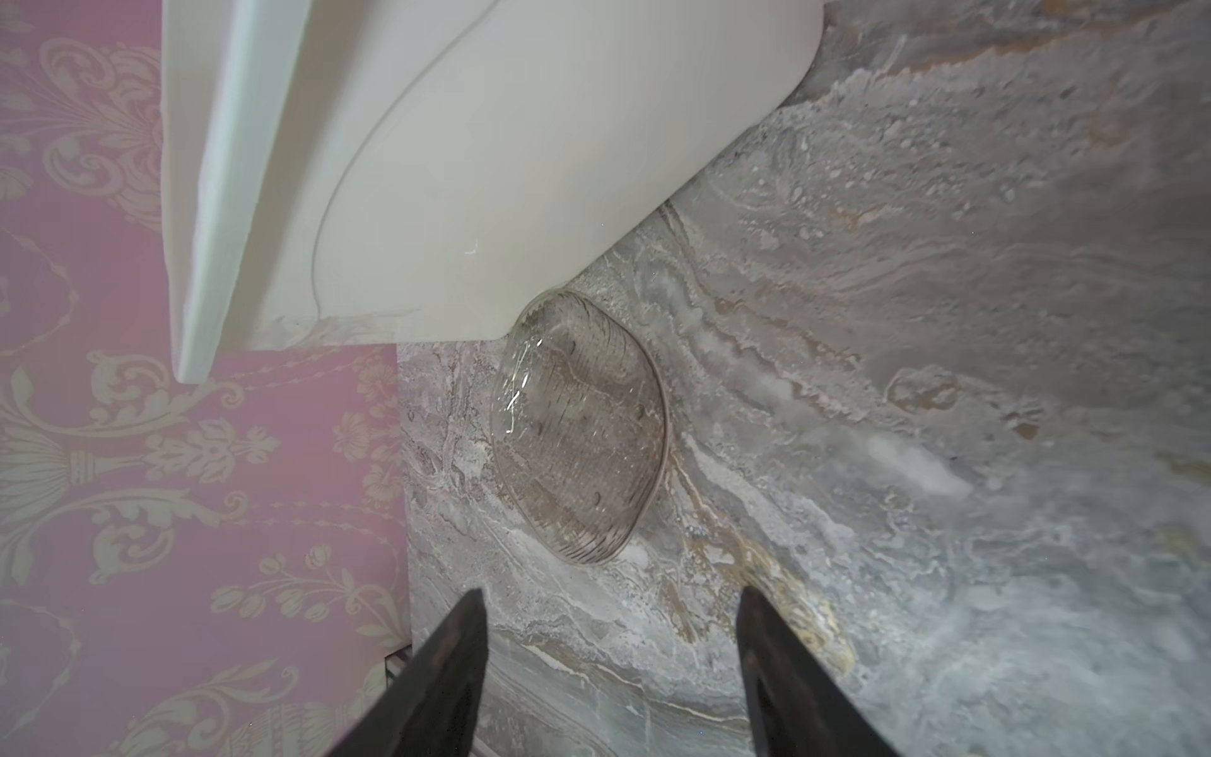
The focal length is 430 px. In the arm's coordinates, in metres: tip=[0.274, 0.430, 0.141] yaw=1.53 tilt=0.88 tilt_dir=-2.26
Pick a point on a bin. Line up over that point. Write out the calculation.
Bin: at (490, 165)
Spot straight below the gripper: (804, 496)
Gap right in the image ≈ -0.071 m
Gap up in the image ≈ 0.121 m
Image right, in the arm's axes = (cos(yaw), sin(yaw)) = (cos(1.53), sin(1.53)) = (0.041, 0.999)
Image up, in the arm's axes = (-sin(yaw), cos(yaw)) = (-0.999, 0.041)
Move = gap right * image right + gap up * image up = -0.071 * (0.041, 0.999) + 0.121 * (-0.999, 0.041) = (-0.124, -0.066) m
New position = tip + move = (0.274, 0.430) + (-0.124, -0.066) = (0.150, 0.364) m
Distance to move = sqrt((-0.124)^2 + (-0.066)^2) = 0.140 m
Lined up before moving (within 0.02 m)? 0.140 >= 0.02, so no
